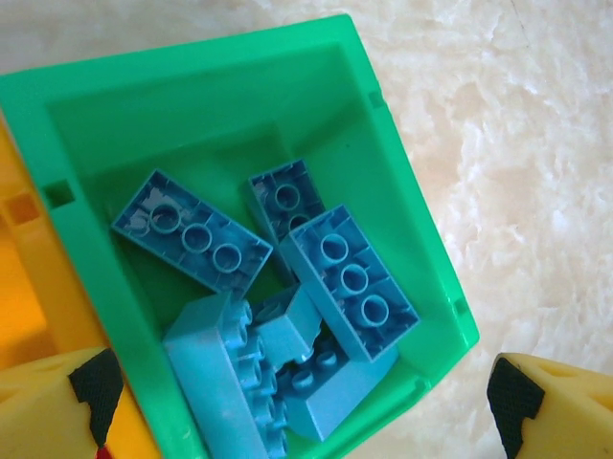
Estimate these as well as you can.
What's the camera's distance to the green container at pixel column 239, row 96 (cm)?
I'd say 15.5 centimetres.
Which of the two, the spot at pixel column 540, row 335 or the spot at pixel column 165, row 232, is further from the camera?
The spot at pixel column 540, row 335, by depth.
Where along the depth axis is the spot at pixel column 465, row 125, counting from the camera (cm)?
Looks like 26.8 centimetres.
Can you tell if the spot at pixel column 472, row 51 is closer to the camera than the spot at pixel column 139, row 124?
no
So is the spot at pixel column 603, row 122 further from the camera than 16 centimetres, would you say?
yes
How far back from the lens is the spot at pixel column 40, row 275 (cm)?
I'd estimate 9.9 centimetres.
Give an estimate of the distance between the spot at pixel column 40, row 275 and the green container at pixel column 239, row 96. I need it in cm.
Somewhere around 9.8 centimetres.
